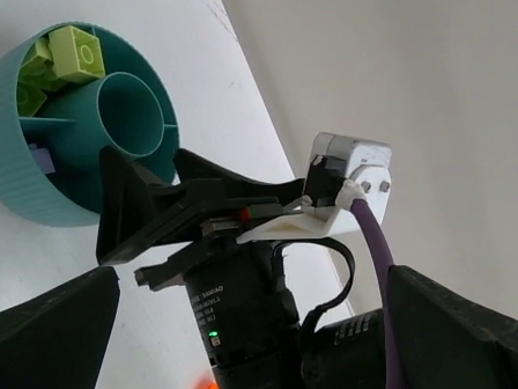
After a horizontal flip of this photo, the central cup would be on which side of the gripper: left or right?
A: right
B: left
A
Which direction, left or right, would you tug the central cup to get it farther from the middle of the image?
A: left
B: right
A
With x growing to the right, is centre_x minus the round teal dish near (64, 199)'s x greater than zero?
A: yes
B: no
A
